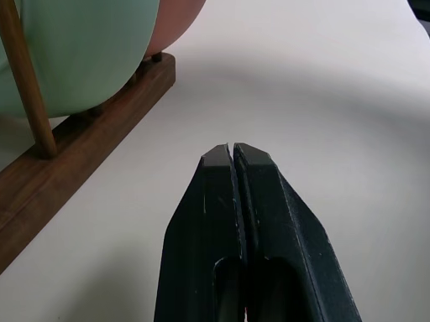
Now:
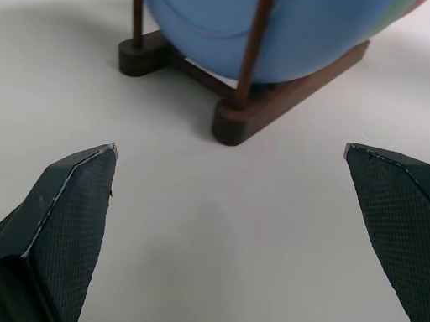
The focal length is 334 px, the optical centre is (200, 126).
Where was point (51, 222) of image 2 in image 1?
on the gripper
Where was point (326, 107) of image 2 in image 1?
[114, 193]
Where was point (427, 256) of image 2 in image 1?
on the gripper
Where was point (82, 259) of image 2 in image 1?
on the gripper
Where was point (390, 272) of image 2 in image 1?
on the gripper
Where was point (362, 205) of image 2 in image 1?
on the gripper
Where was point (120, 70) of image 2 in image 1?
out of view
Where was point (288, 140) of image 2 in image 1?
[30, 306]
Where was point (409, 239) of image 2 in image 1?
on the gripper
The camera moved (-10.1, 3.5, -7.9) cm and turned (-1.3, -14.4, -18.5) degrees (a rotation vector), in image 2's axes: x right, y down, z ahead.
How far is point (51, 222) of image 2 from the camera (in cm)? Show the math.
Same point in image 1: it moves with the camera, so can't triangulate
Depth by eye ≈ 6.2 cm
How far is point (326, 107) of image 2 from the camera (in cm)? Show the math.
Same point in image 1: (114, 193)
Lens distortion: small
Corrected for the turn = (114, 193) rotated by (1.3, 14.4, 18.5) degrees = (184, 167)
Disparity in x = 184 - 326 = -142 px
Pixels from centre = 184 - 200 = -16 px
Depth = (focal length × move right - pixels from centre × move ahead) / disparity = (334 × (-10.1) - (-16) × (-7.9)) / (-142) = (-3373.4 - 126.4) / (-142) = -3499.8 / (-142) = 24.6 cm
